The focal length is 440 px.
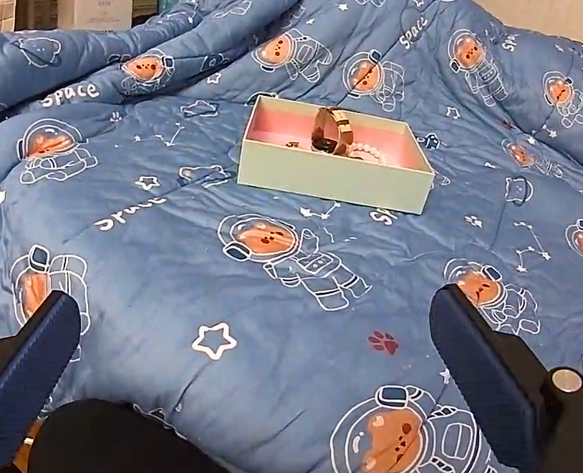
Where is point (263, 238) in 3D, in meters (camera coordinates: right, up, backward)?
(-0.023, -0.002, -0.366)

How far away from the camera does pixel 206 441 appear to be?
0.792 ft

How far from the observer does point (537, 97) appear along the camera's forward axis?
0.644 metres

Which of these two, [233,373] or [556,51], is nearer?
[233,373]

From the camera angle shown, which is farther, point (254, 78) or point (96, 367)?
point (254, 78)

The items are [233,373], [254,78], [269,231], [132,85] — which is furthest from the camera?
[254,78]

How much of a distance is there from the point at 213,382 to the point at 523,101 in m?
0.673

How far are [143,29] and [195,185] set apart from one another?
31.0cm

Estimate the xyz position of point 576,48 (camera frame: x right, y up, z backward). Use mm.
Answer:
(610, 359, -715)

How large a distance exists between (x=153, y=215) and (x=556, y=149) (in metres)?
0.670

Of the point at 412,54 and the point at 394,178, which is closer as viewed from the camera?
the point at 394,178

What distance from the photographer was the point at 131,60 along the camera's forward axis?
527 millimetres

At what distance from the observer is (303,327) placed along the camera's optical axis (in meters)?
0.289

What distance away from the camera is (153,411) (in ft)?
0.842

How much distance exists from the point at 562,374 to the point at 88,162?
16.11 inches

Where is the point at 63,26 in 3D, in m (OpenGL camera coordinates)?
(-0.472, 0.422, -0.743)

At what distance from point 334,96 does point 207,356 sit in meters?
0.486

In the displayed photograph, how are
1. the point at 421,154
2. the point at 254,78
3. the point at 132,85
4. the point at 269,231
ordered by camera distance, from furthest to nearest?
the point at 254,78 > the point at 132,85 > the point at 421,154 > the point at 269,231

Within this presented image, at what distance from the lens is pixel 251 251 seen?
347 mm

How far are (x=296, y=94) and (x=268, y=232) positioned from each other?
0.329 meters

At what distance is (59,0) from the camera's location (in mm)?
746

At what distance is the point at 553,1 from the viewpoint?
46.09 inches

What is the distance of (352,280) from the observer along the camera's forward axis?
0.345 m
